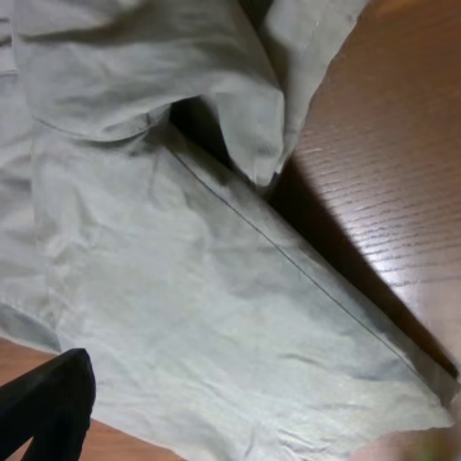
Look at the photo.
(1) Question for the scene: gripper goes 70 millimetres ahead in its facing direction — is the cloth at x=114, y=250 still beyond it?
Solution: yes
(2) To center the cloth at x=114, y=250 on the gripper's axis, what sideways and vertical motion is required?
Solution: You'd move 122 millimetres left and 58 millimetres down.
